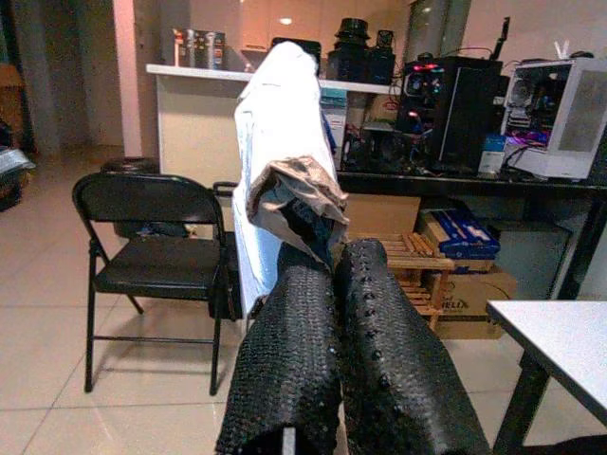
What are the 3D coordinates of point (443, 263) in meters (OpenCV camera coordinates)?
(0.426, 0.121, 1.162)

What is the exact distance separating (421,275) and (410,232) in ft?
0.524

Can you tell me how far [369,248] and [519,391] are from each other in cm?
55.1

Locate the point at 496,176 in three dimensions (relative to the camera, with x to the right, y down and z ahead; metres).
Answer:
(0.718, -0.172, 1.418)

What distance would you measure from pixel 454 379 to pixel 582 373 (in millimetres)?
469

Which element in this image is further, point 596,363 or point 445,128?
point 445,128

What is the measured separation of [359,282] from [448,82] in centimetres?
133.5

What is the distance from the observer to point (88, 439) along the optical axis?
0.982m

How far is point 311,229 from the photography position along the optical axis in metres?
0.085

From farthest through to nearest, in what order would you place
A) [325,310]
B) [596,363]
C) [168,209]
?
[168,209] → [596,363] → [325,310]

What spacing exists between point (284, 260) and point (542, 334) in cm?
52.1

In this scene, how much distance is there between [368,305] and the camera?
7.0 cm

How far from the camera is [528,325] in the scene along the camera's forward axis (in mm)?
498

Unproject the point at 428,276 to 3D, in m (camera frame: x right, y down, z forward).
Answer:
(0.450, 0.191, 1.377)

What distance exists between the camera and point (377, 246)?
0.335ft

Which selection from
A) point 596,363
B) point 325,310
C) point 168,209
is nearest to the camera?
point 325,310

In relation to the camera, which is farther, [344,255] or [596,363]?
[596,363]

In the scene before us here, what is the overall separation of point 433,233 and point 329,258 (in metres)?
1.418

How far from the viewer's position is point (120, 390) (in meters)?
1.133

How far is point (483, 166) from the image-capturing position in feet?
4.828

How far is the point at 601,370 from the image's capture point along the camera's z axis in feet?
1.393

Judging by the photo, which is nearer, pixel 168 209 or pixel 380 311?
pixel 380 311

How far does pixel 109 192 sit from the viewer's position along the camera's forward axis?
0.998m
